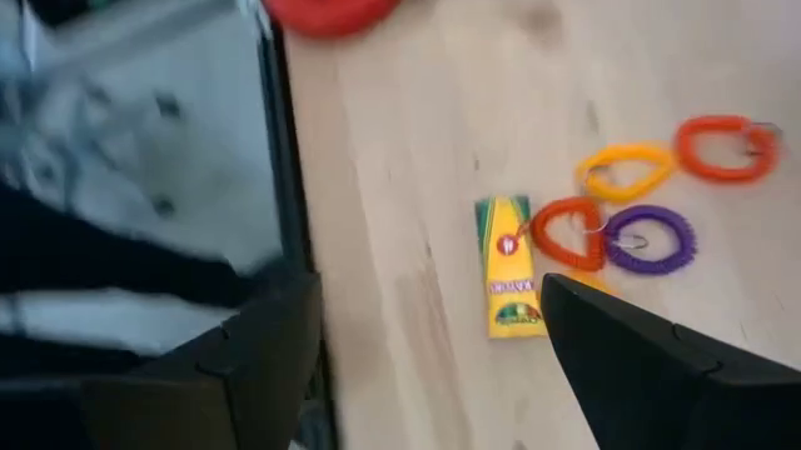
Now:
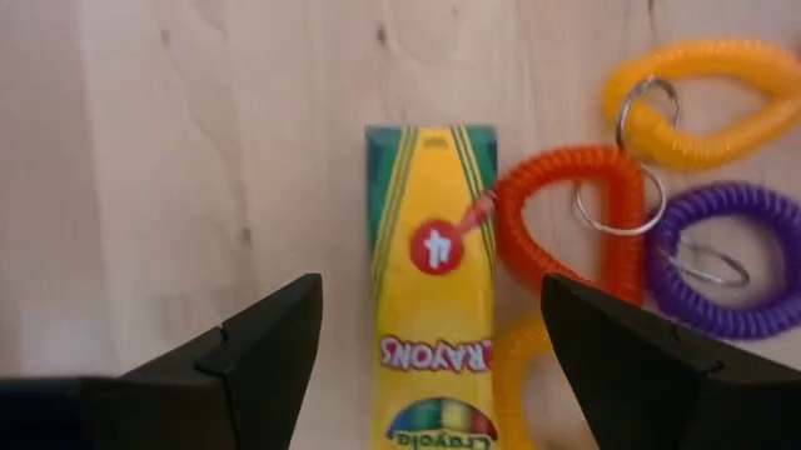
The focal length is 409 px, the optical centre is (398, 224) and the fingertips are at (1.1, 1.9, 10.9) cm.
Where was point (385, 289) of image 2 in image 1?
[488, 262]
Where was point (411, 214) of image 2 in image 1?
[495, 233]
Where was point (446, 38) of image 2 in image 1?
[504, 160]
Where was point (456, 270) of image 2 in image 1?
[516, 253]
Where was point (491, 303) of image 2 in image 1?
[531, 264]
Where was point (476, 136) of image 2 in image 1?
[520, 200]
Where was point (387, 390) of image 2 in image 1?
[493, 302]
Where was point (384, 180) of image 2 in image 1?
[484, 221]
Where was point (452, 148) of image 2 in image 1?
[510, 205]
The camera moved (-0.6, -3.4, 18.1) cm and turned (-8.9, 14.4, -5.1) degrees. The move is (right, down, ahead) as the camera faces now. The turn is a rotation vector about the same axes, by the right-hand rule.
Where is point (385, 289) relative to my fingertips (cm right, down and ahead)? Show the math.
Match in image 1: (488, 262)
Lens distortion: small
With the camera's turn undone = (488, 262) rotated by (8.9, -14.4, 5.1) degrees = (383, 201)
Disparity in y = 201 - 289 = -88 px
Pixels from centre = 201 - 224 = -23 px
Depth = (focal length * move down - pixels from centre * move ahead) / disparity = (409 * (-3.4) - (-23) * 18.1) / (-88) = (-1390.6 - (-416.3)) / (-88) = -974.3 / (-88) = 11.1 cm
Right of the camera = (x - centre x) * depth / focal length = (385 - 398) * 11.1 / 409 = -0.4 cm
Down from the camera = (y - centre y) * depth / focal length = (289 - 224) * 11.1 / 409 = 1.8 cm
Offset = (right, down, depth) - fingertips = (-0.4, 1.8, 11.1) - (1.1, 1.9, 10.9) = (-1.5, -0.1, 0.2) cm
Would the fingertips close on that exact spot? yes
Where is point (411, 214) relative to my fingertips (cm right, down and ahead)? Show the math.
Match in image 1: (495, 233)
Lens distortion: small
With the camera's turn undone = (495, 233) rotated by (8.9, -14.4, 5.1) degrees = (392, 173)
Disparity in y = 173 - 214 = -41 px
Pixels from centre = 173 - 224 = -51 px
Depth = (focal length * move down - pixels from centre * move ahead) / disparity = (409 * (-3.4) - (-51) * 18.1) / (-41) = (-1390.6 - (-923.1)) / (-41) = -467.5 / (-41) = 11.4 cm
Right of the camera = (x - centre x) * depth / focal length = (411 - 398) * 11.4 / 409 = 0.4 cm
Down from the camera = (y - centre y) * depth / focal length = (214 - 224) * 11.4 / 409 = -0.3 cm
Offset = (right, down, depth) - fingertips = (0.4, -0.3, 11.4) - (1.1, 1.9, 10.9) = (-0.7, -2.2, 0.5) cm
Would the fingertips close on that exact spot? no
